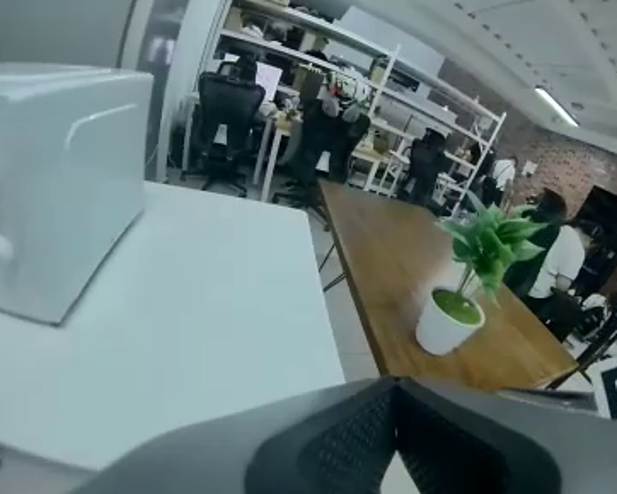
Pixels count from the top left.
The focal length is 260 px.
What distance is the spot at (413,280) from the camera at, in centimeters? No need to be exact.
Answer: ~63 centimeters.
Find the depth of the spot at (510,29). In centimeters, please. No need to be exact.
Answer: ~227 centimeters.
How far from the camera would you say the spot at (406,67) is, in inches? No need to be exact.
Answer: ~123 inches.
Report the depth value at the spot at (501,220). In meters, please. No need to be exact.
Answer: ~0.30 meters.
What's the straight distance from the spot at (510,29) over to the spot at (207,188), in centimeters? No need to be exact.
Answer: ~444 centimeters.
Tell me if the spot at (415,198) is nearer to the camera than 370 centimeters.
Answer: Yes.
